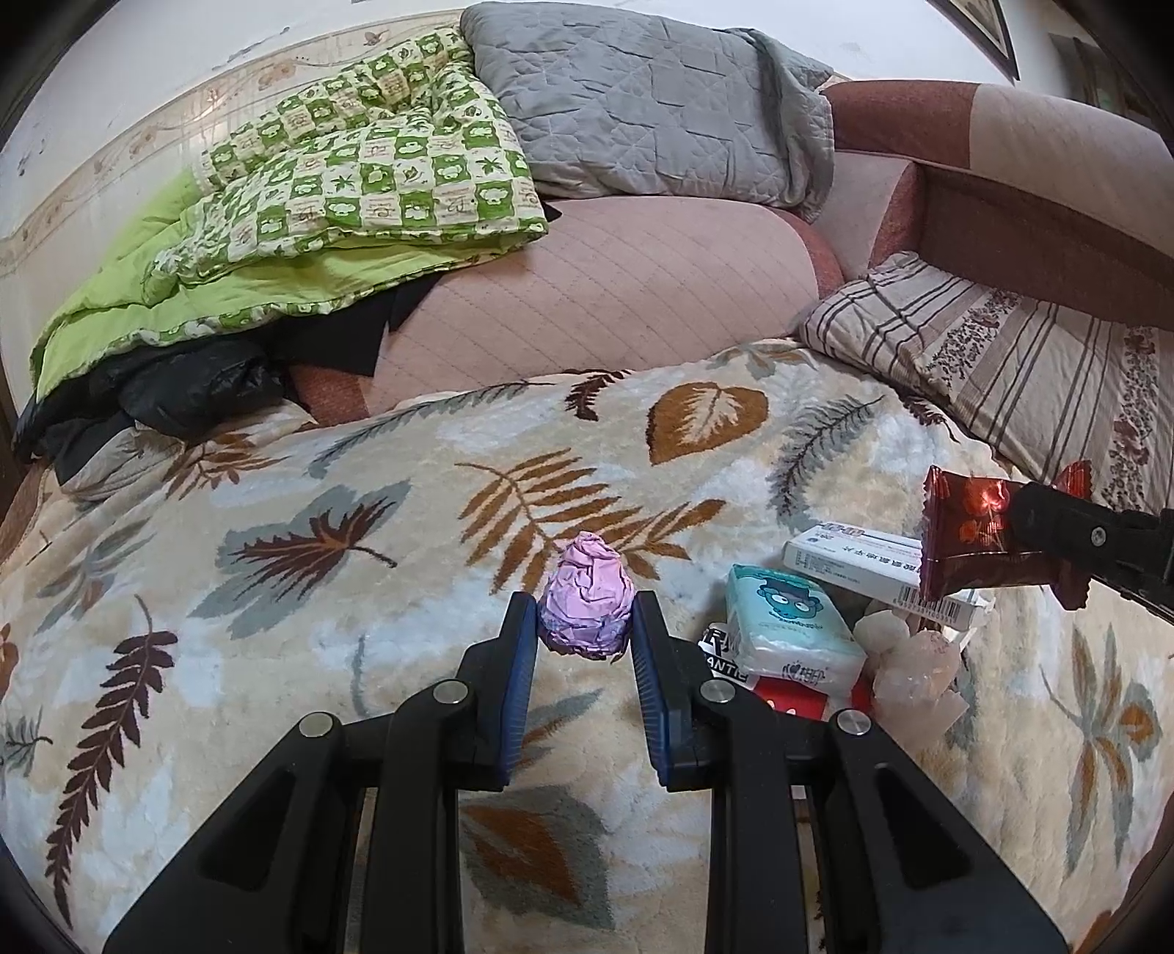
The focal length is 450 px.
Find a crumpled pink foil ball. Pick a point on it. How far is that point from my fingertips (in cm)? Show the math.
Where the fingertips would meet: pixel (584, 606), depth ≈ 13.1 cm
Crumpled pink foil ball: pixel (585, 607), depth ≈ 10.8 cm
Forward = object depth - fingertip depth = 10.8 - 13.1 = -2.3 cm
Right of the fingertips ≈ 0.0 cm
Down from the fingertips ≈ -0.6 cm
Total distance = √(forward² + right² + down²) = √((-2.3)² + 0.0² + (-0.6)²) = 2.4 cm
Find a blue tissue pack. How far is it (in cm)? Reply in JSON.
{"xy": [789, 624], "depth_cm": 15.9}
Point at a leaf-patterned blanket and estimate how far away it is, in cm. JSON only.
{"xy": [294, 588], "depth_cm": 22.4}
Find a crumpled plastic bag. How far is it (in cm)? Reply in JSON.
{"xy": [918, 676], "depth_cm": 13.1}
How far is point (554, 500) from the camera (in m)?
0.291
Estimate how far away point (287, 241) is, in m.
0.321
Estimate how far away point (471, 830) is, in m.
0.129
